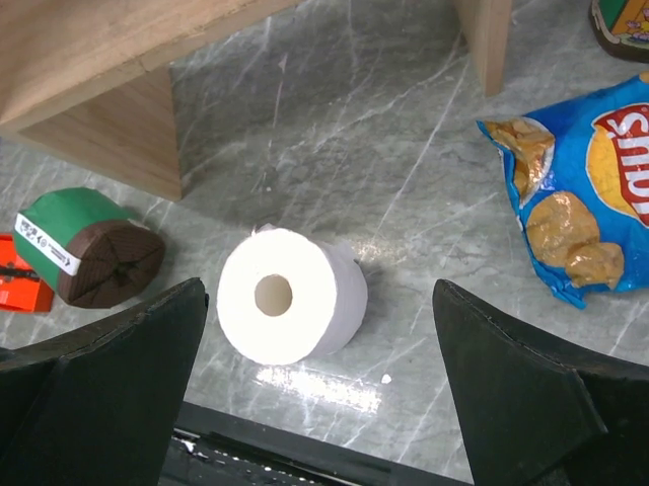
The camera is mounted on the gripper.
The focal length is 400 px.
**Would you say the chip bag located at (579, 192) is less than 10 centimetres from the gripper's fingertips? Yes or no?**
No

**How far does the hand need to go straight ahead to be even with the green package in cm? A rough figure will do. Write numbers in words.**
Seventeen centimetres

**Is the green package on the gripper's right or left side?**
Left

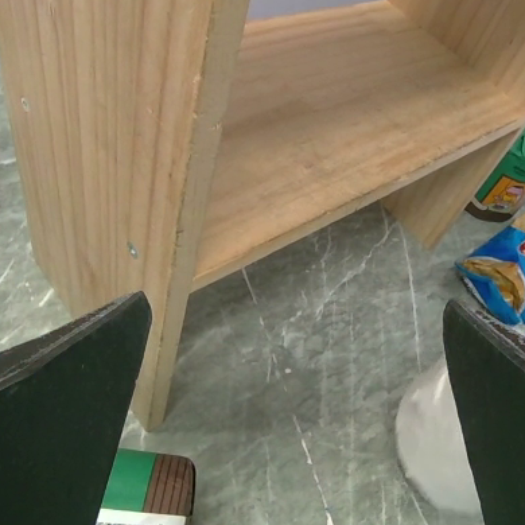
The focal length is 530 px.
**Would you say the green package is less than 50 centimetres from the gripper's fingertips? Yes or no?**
Yes

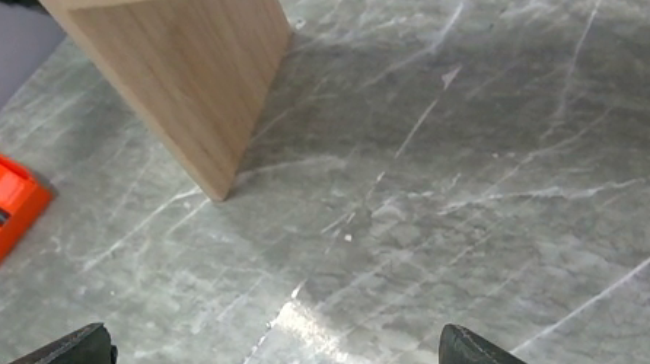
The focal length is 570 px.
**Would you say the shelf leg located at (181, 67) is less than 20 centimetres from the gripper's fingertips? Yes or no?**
No

